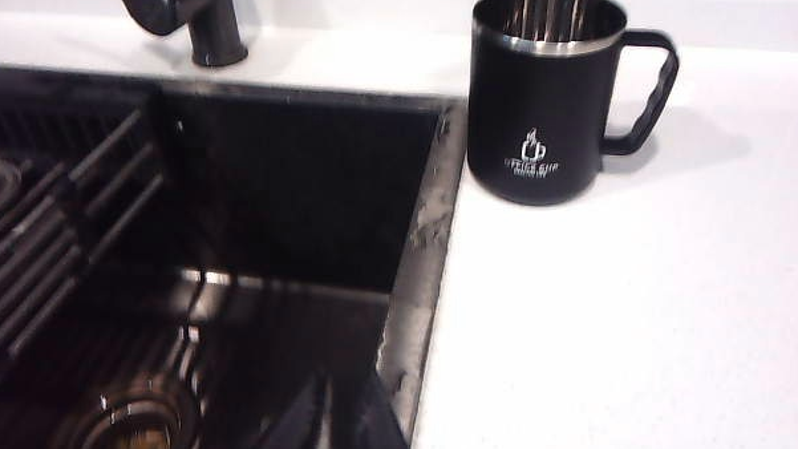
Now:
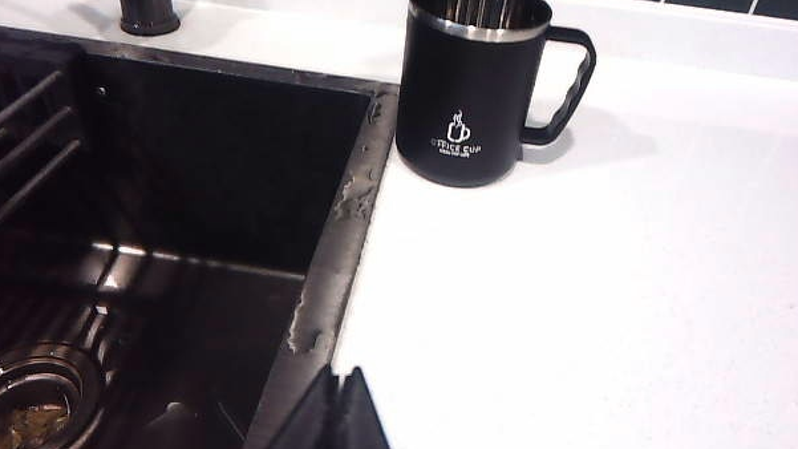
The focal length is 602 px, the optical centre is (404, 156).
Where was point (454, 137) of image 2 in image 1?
[529, 156]
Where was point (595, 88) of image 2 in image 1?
[679, 87]
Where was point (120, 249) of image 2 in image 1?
[206, 275]
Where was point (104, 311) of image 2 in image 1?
[195, 339]
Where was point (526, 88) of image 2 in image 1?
[603, 99]
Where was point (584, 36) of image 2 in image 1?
[665, 38]
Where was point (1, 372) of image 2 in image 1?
[105, 403]
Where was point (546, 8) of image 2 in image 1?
[620, 14]
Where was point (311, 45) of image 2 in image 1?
[375, 64]
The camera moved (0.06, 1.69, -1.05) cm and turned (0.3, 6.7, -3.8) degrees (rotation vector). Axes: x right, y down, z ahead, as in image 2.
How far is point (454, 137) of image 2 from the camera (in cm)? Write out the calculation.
Same point in image 1: (529, 156)
Lens distortion: small
Without the rotation = (529, 156) rotated by (-0.3, -6.7, 3.8) degrees = (457, 165)
Parallax in y = 165 - 137 = 28 px
Pixels from centre = 165 - 156 = 9 px
Depth = (focal length * move down - pixels from centre * move ahead) / parallax = (602 * 1.69 - 9 * (-1.05)) / 28 = (1017.38 - (-9.45)) / 28 = 1026.83 / 28 = 36.7 cm
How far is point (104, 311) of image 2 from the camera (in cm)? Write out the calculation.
Same point in image 1: (195, 339)
Lens distortion: small
Without the rotation = (195, 339) rotated by (-0.3, -6.7, 3.8) degrees = (99, 334)
Parallax in y = 334 - 311 = 23 px
Pixels from centre = 334 - 156 = 178 px
Depth = (focal length * move down - pixels from centre * move ahead) / parallax = (602 * 1.69 - 178 * (-1.05)) / 23 = (1017.38 - (-186.9)) / 23 = 1204.28 / 23 = 52.4 cm
